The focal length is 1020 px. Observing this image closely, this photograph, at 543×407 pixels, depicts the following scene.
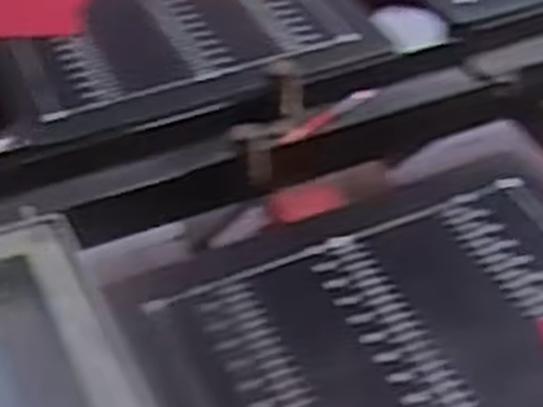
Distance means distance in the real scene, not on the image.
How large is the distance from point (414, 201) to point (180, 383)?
0.848 ft

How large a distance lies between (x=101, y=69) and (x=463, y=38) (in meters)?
0.361

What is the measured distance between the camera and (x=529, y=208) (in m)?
0.833

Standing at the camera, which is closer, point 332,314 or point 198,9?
point 332,314

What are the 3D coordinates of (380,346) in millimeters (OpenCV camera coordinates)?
(78, 102, 739)

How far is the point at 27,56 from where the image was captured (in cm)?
102.9

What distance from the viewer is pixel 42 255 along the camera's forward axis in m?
0.732

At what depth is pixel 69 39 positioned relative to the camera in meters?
1.052

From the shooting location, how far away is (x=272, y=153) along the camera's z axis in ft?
2.870

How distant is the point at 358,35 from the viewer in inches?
40.84

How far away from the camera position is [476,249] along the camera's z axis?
0.802 m

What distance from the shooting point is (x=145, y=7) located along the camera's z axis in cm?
109.8

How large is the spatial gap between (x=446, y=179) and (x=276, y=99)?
0.564ft

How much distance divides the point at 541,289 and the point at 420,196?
131 millimetres

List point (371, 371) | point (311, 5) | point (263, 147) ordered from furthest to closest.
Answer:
point (311, 5) > point (263, 147) > point (371, 371)

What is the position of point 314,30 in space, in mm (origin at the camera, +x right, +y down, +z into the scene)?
(44, -180, 1052)

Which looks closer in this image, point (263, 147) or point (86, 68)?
point (263, 147)

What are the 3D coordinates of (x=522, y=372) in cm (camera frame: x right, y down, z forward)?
(17.1, 11.4, 70.6)

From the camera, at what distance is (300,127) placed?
927 millimetres

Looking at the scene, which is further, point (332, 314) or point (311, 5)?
point (311, 5)

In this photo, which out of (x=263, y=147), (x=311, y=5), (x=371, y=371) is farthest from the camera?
(x=311, y=5)

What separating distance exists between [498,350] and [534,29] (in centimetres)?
41.2

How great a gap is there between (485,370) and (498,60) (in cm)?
37.1
